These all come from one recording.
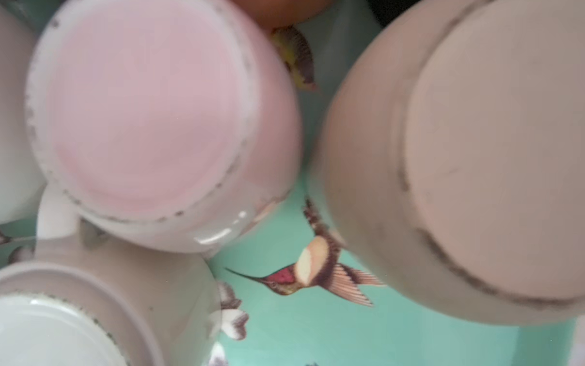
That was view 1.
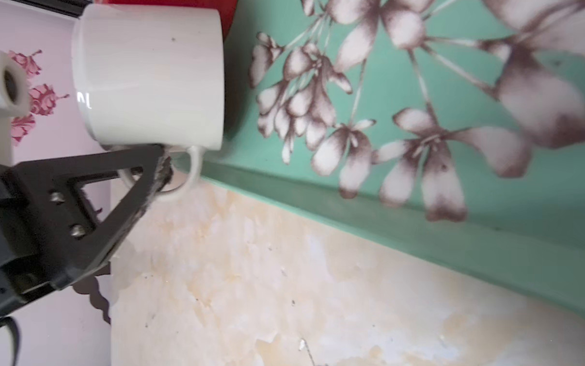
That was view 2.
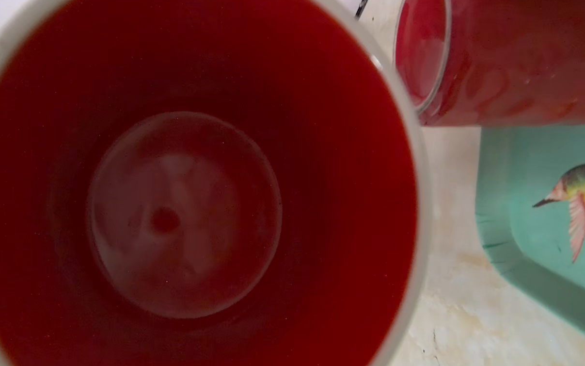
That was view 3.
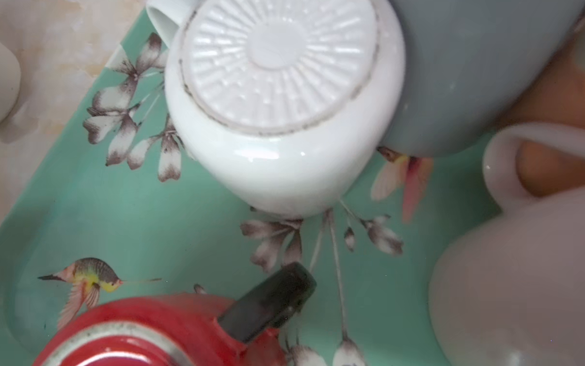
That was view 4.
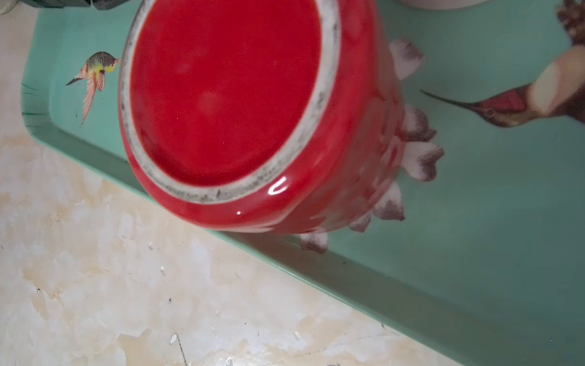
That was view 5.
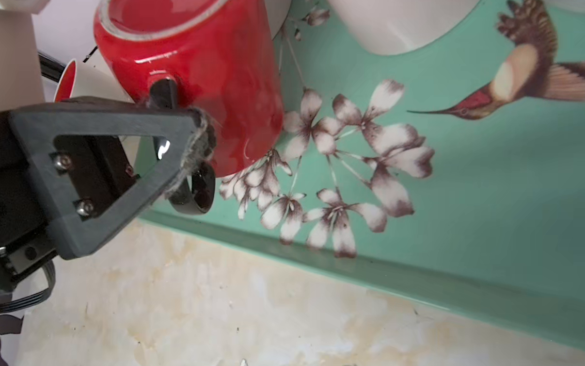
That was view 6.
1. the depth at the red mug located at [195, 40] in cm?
14.3
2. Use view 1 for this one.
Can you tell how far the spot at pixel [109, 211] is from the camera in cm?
6.7
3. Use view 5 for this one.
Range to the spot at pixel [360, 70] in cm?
7.9
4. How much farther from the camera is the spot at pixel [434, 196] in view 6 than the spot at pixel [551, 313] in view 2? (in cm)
7.1
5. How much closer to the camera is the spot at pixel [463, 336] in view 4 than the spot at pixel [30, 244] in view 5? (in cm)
10.5
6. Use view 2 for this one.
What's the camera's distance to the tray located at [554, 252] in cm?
9.9
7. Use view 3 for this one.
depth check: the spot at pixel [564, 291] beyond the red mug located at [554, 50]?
yep
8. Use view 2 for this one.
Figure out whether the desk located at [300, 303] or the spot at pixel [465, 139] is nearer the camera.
spot at pixel [465, 139]
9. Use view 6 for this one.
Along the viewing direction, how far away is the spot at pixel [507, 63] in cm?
17.1
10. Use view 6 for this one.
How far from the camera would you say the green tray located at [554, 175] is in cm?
14.9
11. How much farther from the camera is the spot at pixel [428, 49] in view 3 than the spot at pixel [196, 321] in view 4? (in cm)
7.2
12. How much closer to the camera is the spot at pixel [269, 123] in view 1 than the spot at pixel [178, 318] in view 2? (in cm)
24.6
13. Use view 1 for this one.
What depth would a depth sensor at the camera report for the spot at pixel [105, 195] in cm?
6.8
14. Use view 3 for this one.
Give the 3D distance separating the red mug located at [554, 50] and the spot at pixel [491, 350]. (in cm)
22.4
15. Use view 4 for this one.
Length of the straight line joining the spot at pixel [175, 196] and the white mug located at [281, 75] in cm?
11.9
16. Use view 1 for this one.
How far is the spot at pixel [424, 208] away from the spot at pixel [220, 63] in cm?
5.3
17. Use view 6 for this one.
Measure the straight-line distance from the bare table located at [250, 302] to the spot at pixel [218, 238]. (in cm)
5.5
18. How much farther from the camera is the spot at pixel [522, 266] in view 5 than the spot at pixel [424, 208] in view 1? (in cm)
6.0
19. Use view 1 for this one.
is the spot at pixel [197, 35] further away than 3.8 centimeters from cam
yep
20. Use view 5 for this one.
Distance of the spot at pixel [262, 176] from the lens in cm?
8.3
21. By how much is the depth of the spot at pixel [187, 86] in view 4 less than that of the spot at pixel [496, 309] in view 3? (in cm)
15.2
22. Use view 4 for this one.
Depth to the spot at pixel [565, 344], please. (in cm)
9.9
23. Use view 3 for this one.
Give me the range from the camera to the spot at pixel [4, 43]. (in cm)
4.7
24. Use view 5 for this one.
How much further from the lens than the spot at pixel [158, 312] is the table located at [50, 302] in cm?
3.8
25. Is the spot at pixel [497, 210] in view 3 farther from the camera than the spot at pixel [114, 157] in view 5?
yep
